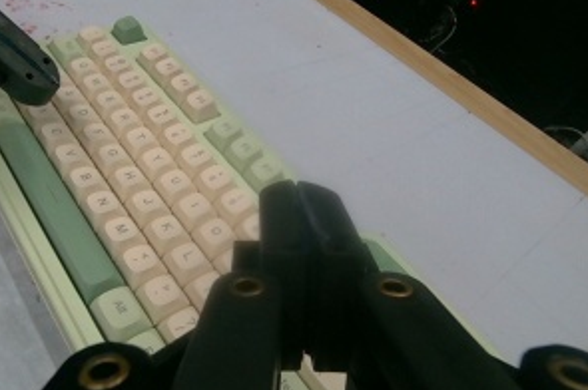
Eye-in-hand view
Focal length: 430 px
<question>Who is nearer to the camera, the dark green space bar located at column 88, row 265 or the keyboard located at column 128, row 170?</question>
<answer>dark green space bar</answer>
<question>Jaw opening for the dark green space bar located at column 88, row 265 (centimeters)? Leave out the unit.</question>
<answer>1.8</answer>
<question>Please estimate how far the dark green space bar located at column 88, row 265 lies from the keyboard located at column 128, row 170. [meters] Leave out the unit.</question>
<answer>0.059</answer>
